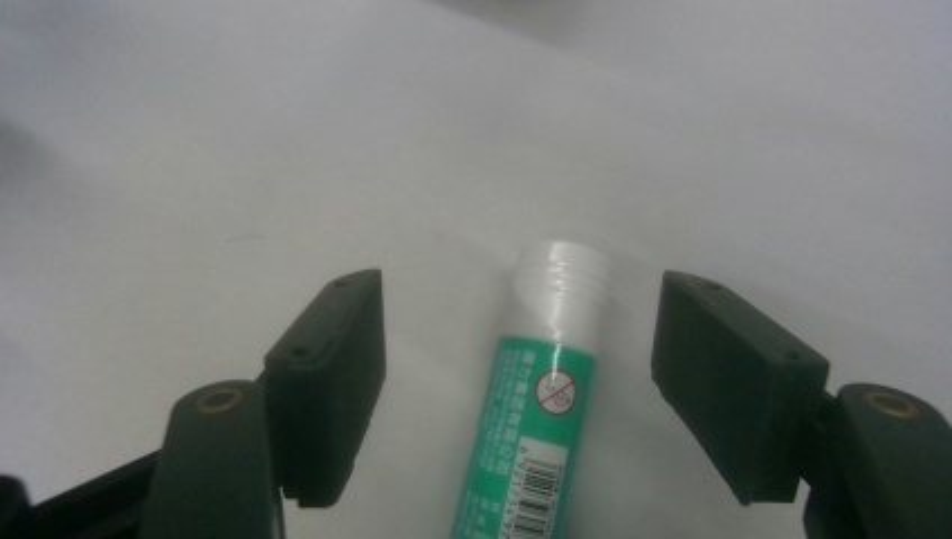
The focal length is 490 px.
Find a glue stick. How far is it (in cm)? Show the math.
Pixel: (513, 497)
Opposite edges: (489, 385), (585, 408)
Size in the image = sqrt((585 - 489)^2 + (408 - 385)^2) = 99 px
Real size: about 2.3 cm
Depth = focal length * real size / size in the image = 490 * 2.3 / 99 = 11.4 cm
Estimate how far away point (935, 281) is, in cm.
13.1
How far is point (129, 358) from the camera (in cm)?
15.7
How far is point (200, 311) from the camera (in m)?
0.16
